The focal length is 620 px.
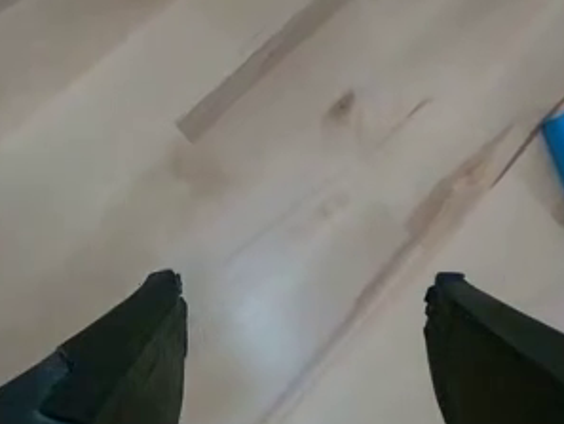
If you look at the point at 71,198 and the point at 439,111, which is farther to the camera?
the point at 439,111

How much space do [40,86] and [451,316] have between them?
22.5 centimetres

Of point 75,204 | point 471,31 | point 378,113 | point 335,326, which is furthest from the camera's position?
point 471,31

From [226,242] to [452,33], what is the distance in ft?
0.537

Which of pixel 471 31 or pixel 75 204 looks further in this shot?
pixel 471 31

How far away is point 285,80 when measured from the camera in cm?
29.5

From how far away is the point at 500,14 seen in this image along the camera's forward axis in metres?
0.333

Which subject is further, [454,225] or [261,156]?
[454,225]

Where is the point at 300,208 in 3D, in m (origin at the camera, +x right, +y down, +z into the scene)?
(0.008, -0.002, 0.289)

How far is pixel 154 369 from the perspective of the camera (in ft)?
0.263

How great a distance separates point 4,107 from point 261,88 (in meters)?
0.115

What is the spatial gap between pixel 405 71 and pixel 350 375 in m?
0.152

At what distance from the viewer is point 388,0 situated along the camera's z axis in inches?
12.44

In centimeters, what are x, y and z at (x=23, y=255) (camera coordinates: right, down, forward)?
(-10.8, 1.8, 25.3)

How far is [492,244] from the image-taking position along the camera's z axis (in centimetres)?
31.4

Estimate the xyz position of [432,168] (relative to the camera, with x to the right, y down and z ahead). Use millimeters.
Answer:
(74, -22, 310)

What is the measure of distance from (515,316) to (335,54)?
0.234m

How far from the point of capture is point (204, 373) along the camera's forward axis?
267 millimetres

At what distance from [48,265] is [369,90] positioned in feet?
0.564

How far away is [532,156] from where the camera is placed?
0.327m

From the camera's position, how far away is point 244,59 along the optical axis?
0.953ft

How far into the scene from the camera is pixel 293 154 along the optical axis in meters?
0.291

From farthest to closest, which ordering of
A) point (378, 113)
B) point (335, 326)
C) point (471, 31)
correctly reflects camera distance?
point (471, 31) > point (378, 113) > point (335, 326)
